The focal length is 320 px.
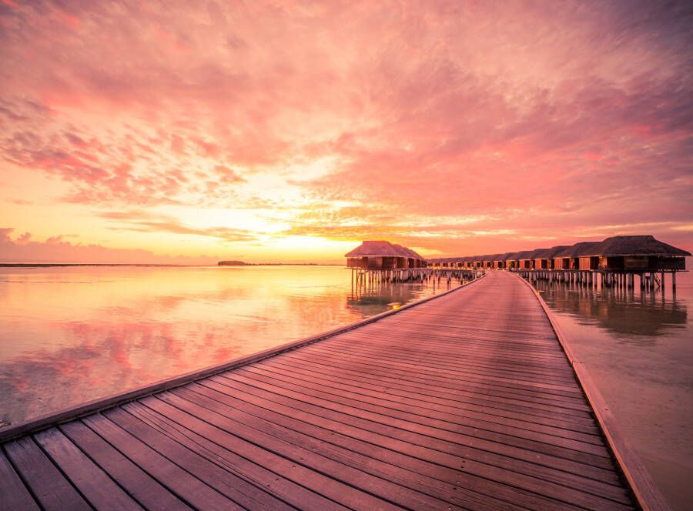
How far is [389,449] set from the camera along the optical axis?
3096mm

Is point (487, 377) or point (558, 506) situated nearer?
point (558, 506)

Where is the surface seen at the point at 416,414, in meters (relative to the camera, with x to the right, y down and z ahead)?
(0.83, 1.88, 3.82)

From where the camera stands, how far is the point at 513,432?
3.43 meters

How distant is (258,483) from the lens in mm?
2609

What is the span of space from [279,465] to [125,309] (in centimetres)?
2632

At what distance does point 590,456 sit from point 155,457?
13.1 feet

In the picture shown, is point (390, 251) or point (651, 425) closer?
point (651, 425)

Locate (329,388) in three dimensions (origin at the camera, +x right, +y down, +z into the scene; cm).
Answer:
(-25, 191, 463)

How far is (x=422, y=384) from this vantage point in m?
4.80

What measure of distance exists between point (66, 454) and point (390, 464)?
297cm

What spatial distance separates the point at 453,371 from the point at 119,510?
15.1 feet

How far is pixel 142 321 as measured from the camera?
63.1ft

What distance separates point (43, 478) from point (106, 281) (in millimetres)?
68332

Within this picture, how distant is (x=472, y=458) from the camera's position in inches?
117

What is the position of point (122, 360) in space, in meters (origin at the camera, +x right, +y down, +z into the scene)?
(-8.15, 3.82, 11.73)

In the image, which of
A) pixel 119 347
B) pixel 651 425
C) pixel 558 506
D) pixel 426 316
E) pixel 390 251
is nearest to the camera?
pixel 558 506

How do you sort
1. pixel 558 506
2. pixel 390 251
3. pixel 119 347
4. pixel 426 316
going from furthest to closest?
pixel 390 251
pixel 119 347
pixel 426 316
pixel 558 506

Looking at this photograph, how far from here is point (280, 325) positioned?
60.2 feet

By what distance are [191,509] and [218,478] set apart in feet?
1.11

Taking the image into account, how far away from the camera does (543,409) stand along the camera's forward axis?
13.0ft

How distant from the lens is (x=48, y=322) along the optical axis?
18.5 metres
